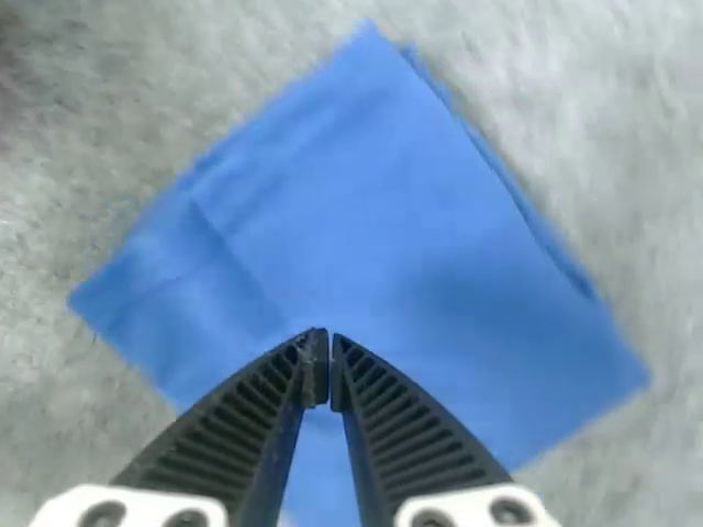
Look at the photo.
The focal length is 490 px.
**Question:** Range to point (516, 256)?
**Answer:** 19.7 cm

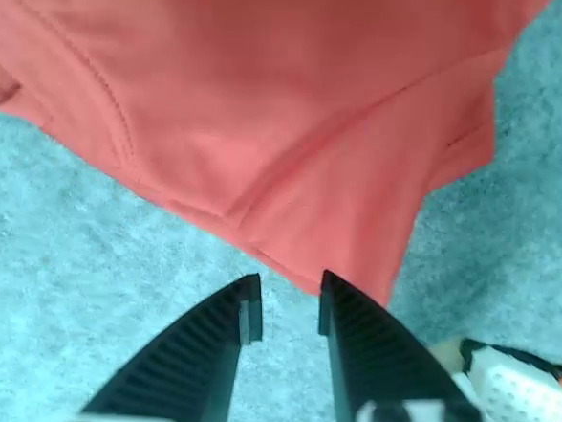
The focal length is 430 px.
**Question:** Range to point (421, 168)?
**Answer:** 18.4 cm

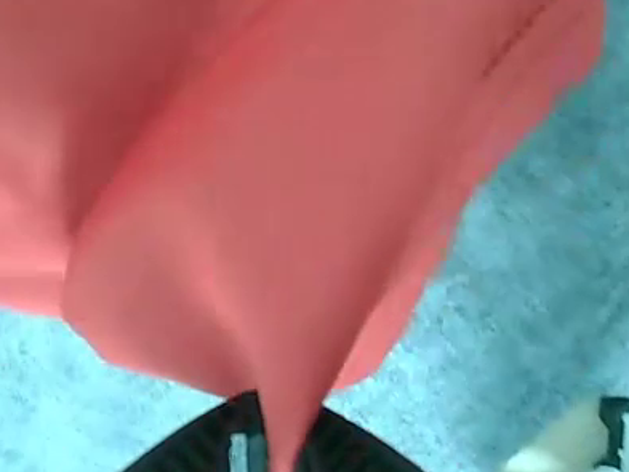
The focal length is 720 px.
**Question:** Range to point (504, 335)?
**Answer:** 19.2 cm

